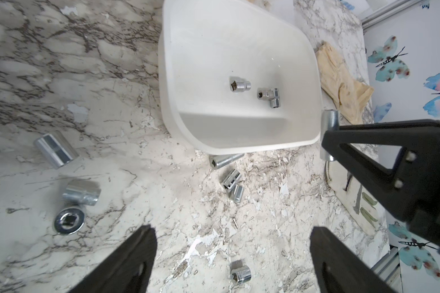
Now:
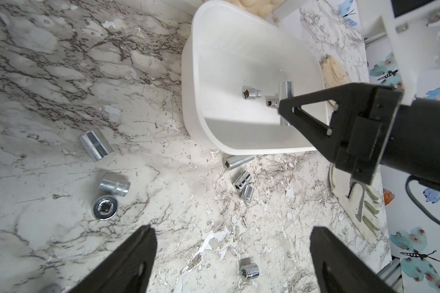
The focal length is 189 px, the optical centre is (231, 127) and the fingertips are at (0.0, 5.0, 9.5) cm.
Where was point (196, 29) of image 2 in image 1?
[169, 13]
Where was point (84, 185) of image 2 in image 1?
[45, 196]
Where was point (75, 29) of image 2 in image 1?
[27, 16]
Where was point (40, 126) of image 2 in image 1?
out of view
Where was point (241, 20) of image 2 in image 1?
[225, 4]
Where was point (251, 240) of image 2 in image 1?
[243, 242]
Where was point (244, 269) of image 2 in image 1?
[235, 273]
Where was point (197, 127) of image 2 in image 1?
[174, 126]
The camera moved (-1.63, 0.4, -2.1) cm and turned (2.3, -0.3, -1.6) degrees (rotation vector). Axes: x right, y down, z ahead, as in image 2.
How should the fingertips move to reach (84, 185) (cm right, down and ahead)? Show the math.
In image 1: (45, 196)
Lens distortion: small
Corrected for the turn = (45, 196) rotated by (-2.3, 0.3, 1.6) degrees = (42, 199)
Parallax in x = 42 − 84 = -42 px
Pixels from centre = 42 − 231 = -189 px
Depth = (focal length × move right − pixels from centre × move ahead) / parallax = (189 × (-1.63) − (-189) × (-2.1)) / (-42) = (-308.07 − 396.9) / (-42) = -704.97 / (-42) = 16.8 cm
Right of the camera ≈ -13.2 cm
Down from the camera ≈ 4.8 cm
From the fingertips = (right, down, depth) − fingertips = (-13.2, 4.8, 16.8) − (0.0, 5.0, 9.5) = (-13.2, -0.2, 7.3) cm
Between the fingers? no
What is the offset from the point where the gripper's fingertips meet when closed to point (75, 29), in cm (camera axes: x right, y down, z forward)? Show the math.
In image 1: (27, 16)
Lens distortion: small
Corrected for the turn = (27, 16) rotated by (-2.3, 0.3, 1.6) degrees = (37, 21)
Parallax in x = 37 − 75 = -38 px
Pixels from centre = 37 − 231 = -194 px
Depth = (focal length × move right − pixels from centre × move ahead) / parallax = (189 × (-1.63) − (-194) × (-2.1)) / (-38) = (-308.07 − 407.4) / (-38) = -715.47 / (-38) = 18.8 cm
Right of the camera ≈ -15.6 cm
Down from the camera ≈ -9.2 cm
From the fingertips = (right, down, depth) − fingertips = (-15.6, -9.2, 18.8) − (0.0, 5.0, 9.5) = (-15.6, -14.2, 9.3) cm
Between the fingers? no
